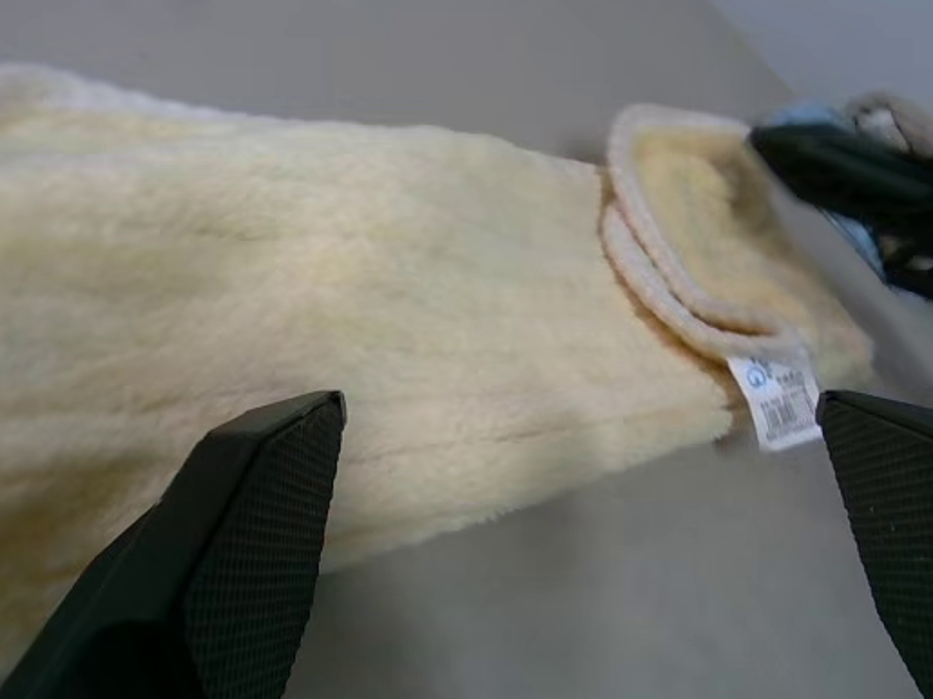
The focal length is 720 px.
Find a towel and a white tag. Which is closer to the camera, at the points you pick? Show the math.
Towel: pixel (154, 267), depth ~ 13.4 cm
White tag: pixel (779, 392), depth ~ 23.9 cm
Depths: 13.4 < 23.9
Closer to the camera: towel
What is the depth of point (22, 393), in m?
0.109
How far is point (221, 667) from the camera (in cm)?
6.5
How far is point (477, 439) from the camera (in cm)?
16.4
